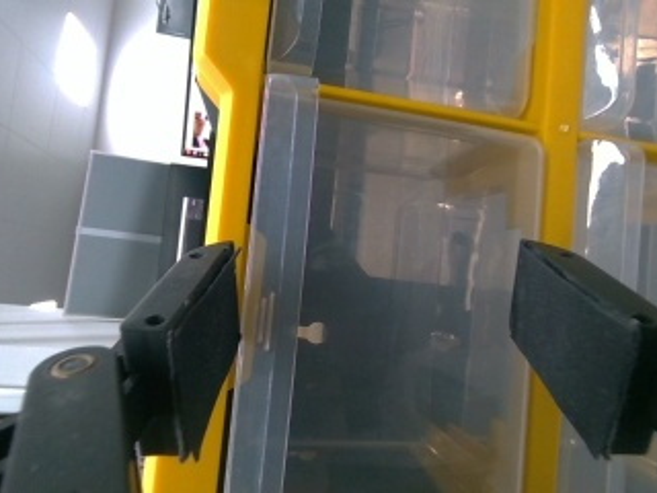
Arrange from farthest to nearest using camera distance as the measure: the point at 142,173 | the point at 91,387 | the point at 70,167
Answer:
1. the point at 70,167
2. the point at 142,173
3. the point at 91,387

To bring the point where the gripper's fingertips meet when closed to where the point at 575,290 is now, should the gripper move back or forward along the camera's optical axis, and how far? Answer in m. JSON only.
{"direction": "back", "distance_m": 0.035}

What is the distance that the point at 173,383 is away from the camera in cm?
6.8

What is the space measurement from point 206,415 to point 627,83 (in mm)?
156

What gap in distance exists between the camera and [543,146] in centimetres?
13.3

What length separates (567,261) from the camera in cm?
8.8

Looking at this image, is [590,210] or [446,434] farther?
[590,210]

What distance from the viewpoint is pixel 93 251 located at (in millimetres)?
1774

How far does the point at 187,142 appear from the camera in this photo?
1.650 meters

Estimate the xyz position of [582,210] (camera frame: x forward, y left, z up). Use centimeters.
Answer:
(13.2, -7.6, 1.1)

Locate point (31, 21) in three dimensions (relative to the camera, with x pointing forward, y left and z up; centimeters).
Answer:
(289.1, 193.2, 146.5)

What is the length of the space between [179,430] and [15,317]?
1970mm

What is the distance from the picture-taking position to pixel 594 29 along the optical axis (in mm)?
137

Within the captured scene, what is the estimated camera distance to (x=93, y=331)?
1497 mm

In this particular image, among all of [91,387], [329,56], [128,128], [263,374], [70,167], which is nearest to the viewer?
[91,387]

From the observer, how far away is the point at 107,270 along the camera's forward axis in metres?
1.775

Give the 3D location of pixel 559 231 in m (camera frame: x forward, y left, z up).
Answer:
(0.131, -0.069, 0.005)

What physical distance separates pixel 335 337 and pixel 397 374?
0.056ft

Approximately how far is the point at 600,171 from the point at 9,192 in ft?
10.849

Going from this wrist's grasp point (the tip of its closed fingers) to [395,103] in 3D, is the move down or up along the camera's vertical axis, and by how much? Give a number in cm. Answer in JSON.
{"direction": "up", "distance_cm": 4.8}

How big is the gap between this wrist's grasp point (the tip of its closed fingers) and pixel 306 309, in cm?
2.0

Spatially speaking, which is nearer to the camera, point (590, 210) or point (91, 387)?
point (91, 387)

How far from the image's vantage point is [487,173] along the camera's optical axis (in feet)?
0.432

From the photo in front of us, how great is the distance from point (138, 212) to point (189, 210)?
347 mm

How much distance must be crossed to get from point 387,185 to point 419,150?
0.014 m

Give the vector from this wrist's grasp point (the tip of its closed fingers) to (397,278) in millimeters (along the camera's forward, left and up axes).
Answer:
(12, -9, -1)

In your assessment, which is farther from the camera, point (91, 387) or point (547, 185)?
point (547, 185)
